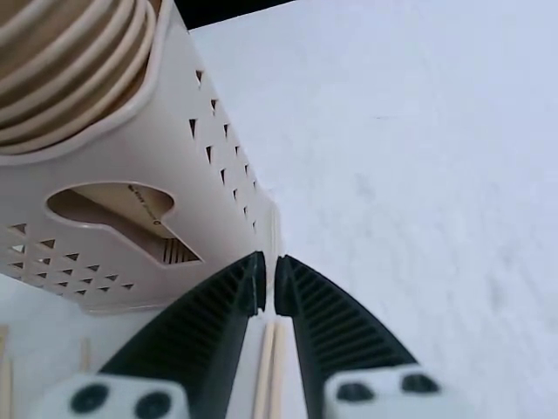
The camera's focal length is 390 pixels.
Looking from the camera, how much further away is the spot at (506, 353) than the spot at (17, 249)?
1. 1.5 cm
2. 4.8 cm
3. 2.7 cm
4. 8.6 cm
3.
Of the spot at (245, 250) and the spot at (272, 194), which sits deeper in the scene?
1. the spot at (272, 194)
2. the spot at (245, 250)
1.
The spot at (514, 380) and the spot at (519, 109): which of them is farther from the lens?
1. the spot at (514, 380)
2. the spot at (519, 109)
2.
What's the camera's distance to the spot at (289, 390)?
1. 21.7 cm
2. 15.4 cm
1.
Any idea how far the spot at (289, 390) is from the spot at (17, 249)?
1. 44.8 cm
2. 8.9 cm
3. 26.1 cm
4. 15.2 cm
4.
Measure the straight-line distance from the spot at (514, 380) to the spot at (272, 194).
1. 52.3 cm
2. 31.0 cm
3. 18.4 cm
3.
